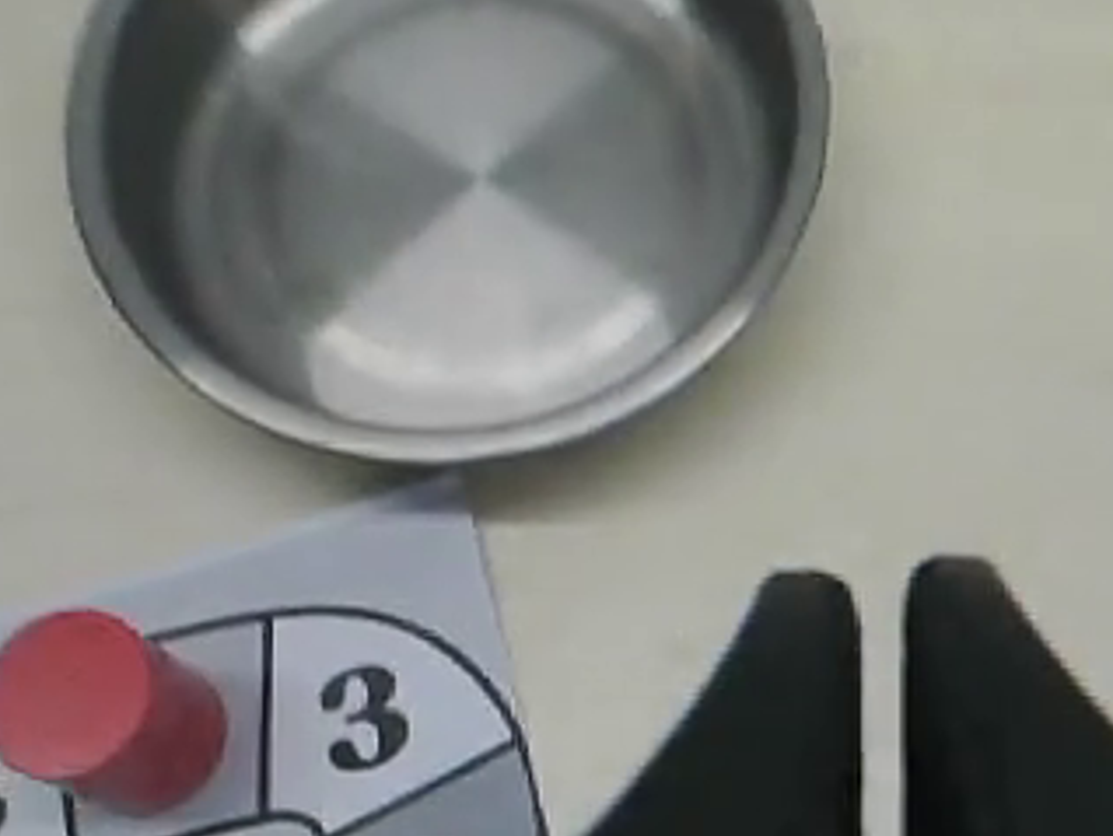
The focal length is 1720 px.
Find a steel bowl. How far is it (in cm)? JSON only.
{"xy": [453, 96], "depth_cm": 47.4}
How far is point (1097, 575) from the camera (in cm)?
43.6
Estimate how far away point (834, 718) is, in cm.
9.4
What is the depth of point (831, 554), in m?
0.433
